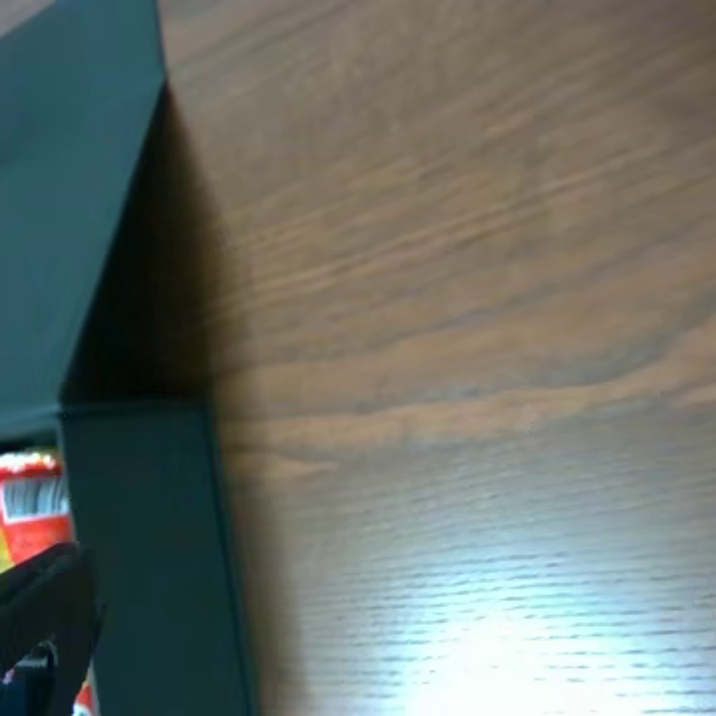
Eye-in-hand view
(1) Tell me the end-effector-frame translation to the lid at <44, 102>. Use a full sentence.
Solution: It's 21 cm to the left, 5 cm up and 33 cm forward in the gripper's frame.
